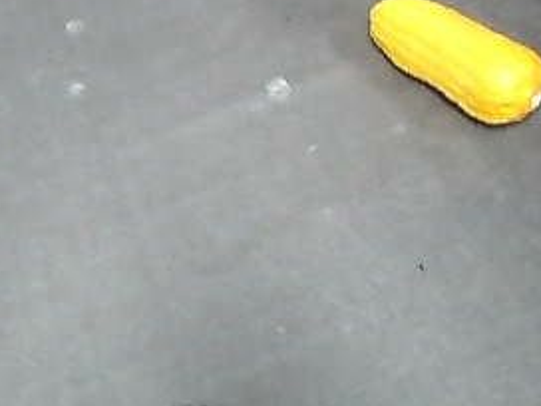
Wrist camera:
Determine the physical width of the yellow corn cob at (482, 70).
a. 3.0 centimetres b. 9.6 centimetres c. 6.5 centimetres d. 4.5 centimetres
d
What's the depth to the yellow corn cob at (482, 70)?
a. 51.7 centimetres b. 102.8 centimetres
a
